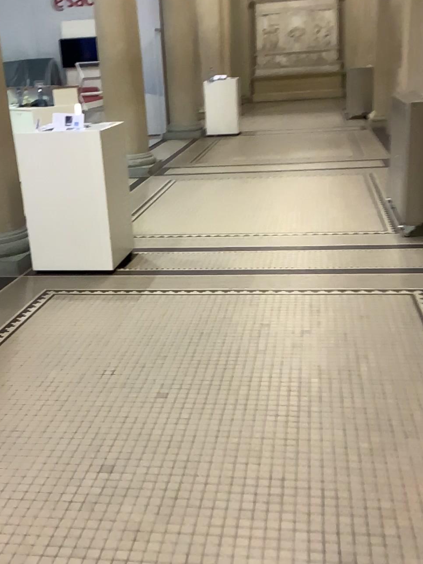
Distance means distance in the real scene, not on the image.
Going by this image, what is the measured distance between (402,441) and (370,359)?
2.47 ft

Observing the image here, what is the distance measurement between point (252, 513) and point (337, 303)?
2045mm

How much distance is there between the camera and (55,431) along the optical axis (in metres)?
2.83

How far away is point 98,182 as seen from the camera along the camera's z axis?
4.74 meters

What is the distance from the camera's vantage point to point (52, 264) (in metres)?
4.91

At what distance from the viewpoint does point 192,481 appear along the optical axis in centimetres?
246

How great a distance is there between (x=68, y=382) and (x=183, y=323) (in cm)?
87

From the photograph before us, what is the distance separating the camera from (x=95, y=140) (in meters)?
4.66

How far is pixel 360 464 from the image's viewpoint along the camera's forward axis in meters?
2.50

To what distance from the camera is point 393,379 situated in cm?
313

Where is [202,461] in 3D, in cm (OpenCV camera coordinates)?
(-3, 66, 258)

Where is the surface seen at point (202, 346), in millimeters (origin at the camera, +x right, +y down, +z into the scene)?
(-45, 335, 3601)

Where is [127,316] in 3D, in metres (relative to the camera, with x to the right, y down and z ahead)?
(-0.49, 0.21, 4.07)

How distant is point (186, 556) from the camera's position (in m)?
2.08

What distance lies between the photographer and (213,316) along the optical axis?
4001 millimetres
